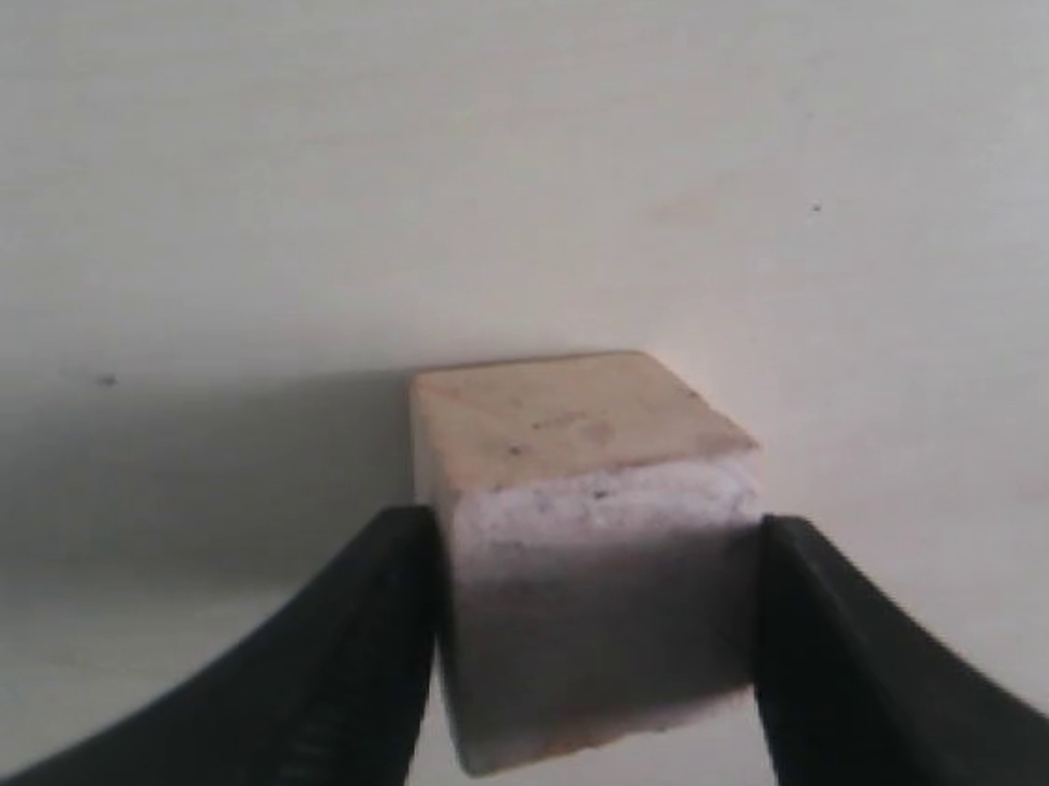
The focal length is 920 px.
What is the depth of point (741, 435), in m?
0.12
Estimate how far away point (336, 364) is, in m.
0.14
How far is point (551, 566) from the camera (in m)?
0.11
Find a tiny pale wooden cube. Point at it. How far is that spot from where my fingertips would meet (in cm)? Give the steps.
Where the fingertips would meet: at (606, 580), depth ≈ 12.0 cm
Tiny pale wooden cube: at (590, 490), depth ≈ 10.6 cm
Forward = object depth - fingertip depth = 10.6 - 12.0 = -1.4 cm
Right of the fingertips ≈ -0.2 cm
Down from the fingertips ≈ -1.4 cm
Distance = √(forward² + right² + down²) = √((-1.4)² + (-0.2)² + (-1.4)²) = 2.0 cm
